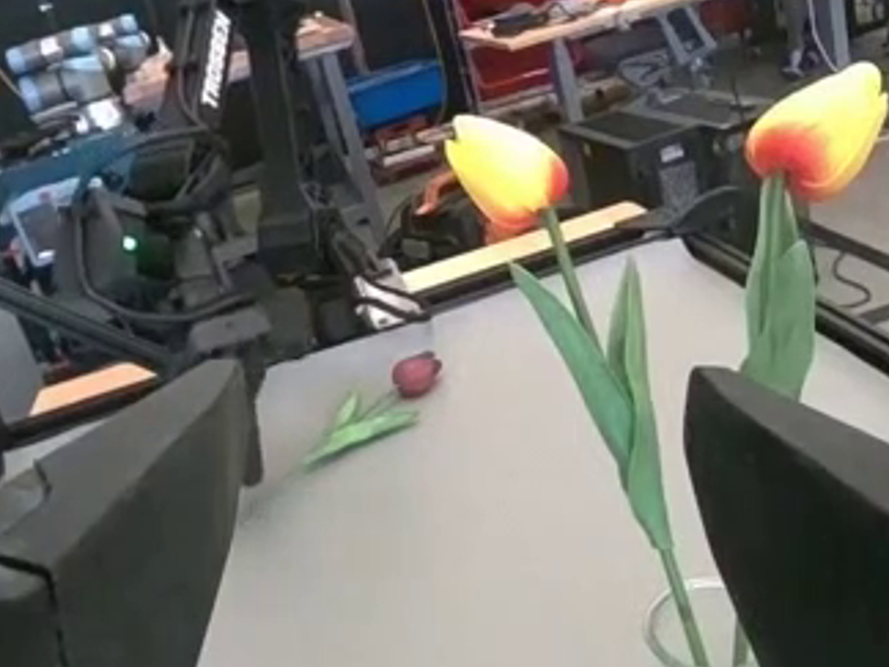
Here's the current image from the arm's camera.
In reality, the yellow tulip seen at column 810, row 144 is 3 cm wide.
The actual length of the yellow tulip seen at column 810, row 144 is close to 4 cm.
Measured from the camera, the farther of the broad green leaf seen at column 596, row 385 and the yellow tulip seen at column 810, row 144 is the broad green leaf.
